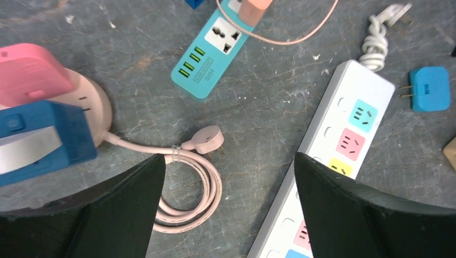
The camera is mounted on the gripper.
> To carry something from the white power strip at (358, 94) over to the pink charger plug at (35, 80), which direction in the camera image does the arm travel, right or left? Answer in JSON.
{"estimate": "left"}
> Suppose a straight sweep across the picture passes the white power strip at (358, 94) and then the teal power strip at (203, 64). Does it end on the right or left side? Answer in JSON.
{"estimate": "left"}
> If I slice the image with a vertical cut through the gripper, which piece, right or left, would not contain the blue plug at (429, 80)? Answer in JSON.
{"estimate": "left"}
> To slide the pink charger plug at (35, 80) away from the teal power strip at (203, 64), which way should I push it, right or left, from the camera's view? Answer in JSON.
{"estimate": "left"}
